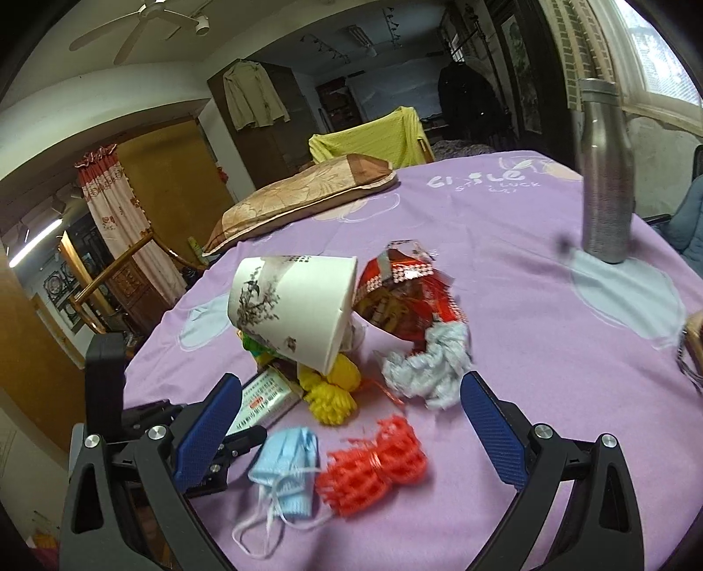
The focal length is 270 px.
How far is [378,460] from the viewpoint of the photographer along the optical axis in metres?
0.135

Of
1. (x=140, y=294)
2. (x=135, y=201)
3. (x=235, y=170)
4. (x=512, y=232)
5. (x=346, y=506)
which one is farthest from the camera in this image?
(x=235, y=170)

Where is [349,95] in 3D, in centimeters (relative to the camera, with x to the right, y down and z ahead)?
(-7.5, -383.8, 402.0)

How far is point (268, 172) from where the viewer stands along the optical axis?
2291 millimetres

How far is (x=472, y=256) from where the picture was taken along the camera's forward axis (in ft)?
1.020

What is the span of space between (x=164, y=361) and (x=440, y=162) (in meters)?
0.849

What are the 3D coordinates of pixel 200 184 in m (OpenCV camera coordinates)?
(-1.415, -1.062, 2.051)

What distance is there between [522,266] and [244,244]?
66.1 cm

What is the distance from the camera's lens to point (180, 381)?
312 millimetres

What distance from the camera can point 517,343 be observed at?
196mm

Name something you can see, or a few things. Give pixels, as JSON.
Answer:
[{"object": "steel bottle", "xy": [609, 175]}]

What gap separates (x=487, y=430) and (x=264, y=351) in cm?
21.2

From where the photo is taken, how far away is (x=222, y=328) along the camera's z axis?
15.21 inches

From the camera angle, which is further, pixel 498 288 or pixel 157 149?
pixel 157 149

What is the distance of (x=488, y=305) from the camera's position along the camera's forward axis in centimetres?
24.1

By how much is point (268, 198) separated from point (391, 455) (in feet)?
2.398

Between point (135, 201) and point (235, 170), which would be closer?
point (135, 201)

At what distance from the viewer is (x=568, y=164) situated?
1175mm
